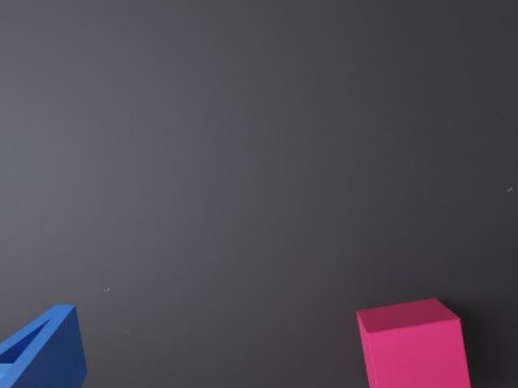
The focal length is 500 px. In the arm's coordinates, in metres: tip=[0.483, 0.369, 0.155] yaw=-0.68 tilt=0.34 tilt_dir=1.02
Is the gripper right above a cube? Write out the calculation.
Cube: at (415, 359)
Going straight down, the gripper lands at: (307, 253)
Gap right in the image ~ 0.045 m
Gap up in the image ~ -0.038 m
Image right, in the arm's axes = (cos(yaw), sin(yaw)) = (cos(-0.68), sin(-0.68)) = (0.778, -0.629)
Image up, in the arm's axes = (-sin(yaw), cos(yaw)) = (0.629, 0.778)
Move = gap right * image right + gap up * image up = 0.045 * (0.778, -0.629) + (-0.038) * (0.629, 0.778) = (0.011, -0.058) m
New position = tip + move = (0.483, 0.369) + (0.011, -0.058) = (0.494, 0.311) m
Length of the move = sqrt(0.011**2 + (-0.058)**2) = 0.059 m
Lined up (within 0.02 m)? 0.059 >= 0.02, so no
